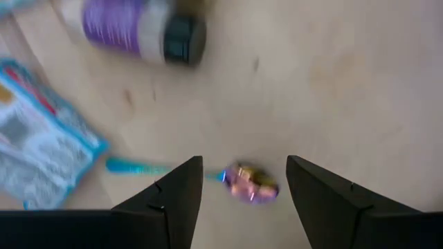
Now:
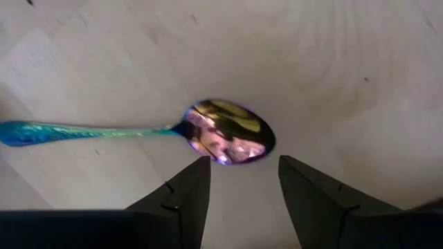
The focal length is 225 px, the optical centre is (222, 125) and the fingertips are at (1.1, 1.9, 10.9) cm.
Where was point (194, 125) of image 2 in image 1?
[232, 176]
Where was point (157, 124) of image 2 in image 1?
[209, 172]
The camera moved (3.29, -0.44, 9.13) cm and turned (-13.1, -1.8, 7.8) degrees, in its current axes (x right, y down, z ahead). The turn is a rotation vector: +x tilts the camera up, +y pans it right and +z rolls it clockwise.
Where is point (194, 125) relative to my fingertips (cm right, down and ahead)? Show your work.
Same point in image 1: (232, 176)
Lens distortion: small
With the camera's turn undone = (232, 176) rotated by (13.1, 1.8, -7.8) degrees = (242, 122)
Parallax in x = 242 − 194 = 48 px
Pixels from centre = 242 − 222 = 20 px
Depth = (focal length × move right − pixels from centre × move ahead) / parallax = (225 × 3.29 − 20 × 9.13) / 48 = (740.25 − 182.6) / 48 = 557.65 / 48 = 11.6 cm
Right of the camera = (x − centre x) × depth / focal length = (194 − 222) × 11.6 / 225 = -1.4 cm
Down from the camera = (y − centre y) × depth / focal length = (125 − 125) × 11.6 / 225 = 0.0 cm
Offset = (right, down, depth) − fingertips = (-1.4, 0.0, 11.6) − (1.1, 1.9, 10.9) = (-2.5, -1.9, 0.7) cm
Between the fingers? maybe
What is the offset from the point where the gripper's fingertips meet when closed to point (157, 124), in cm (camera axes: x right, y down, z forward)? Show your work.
Same point in image 1: (209, 172)
Lens distortion: small
With the camera's turn undone = (209, 172) rotated by (13.1, 1.8, -7.8) degrees = (219, 121)
Parallax in x = 219 − 157 = 62 px
Pixels from centre = 219 − 222 = -3 px
Depth = (focal length × move right − pixels from centre × move ahead) / parallax = (225 × 3.29 − (-3) × 9.13) / 62 = (740.25 − (-27.39)) / 62 = 767.64 / 62 = 12.4 cm
Right of the camera = (x − centre x) × depth / focal length = (157 − 222) × 12.4 / 225 = -3.6 cm
Down from the camera = (y − centre y) × depth / focal length = (124 − 125) × 12.4 / 225 = -0.1 cm
Offset = (right, down, depth) − fingertips = (-3.6, -0.1, 12.4) − (1.1, 1.9, 10.9) = (-4.7, -2.0, 1.5) cm
Between the fingers? no
